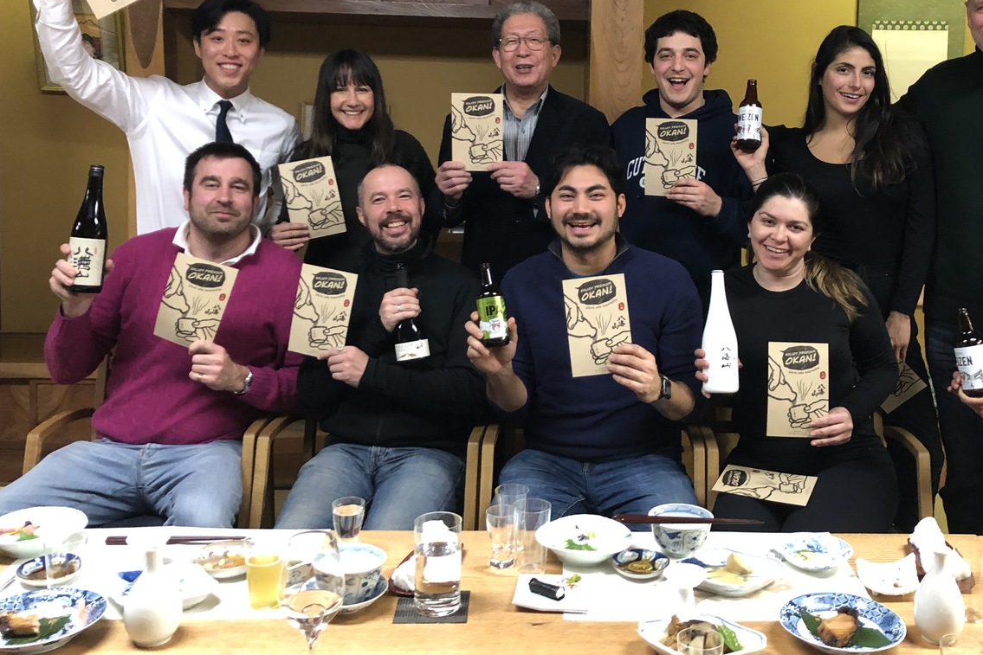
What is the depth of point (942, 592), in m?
1.54
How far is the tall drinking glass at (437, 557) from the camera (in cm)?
163.1
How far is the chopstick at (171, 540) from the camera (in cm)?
182.7
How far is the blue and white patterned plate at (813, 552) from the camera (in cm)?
182.5
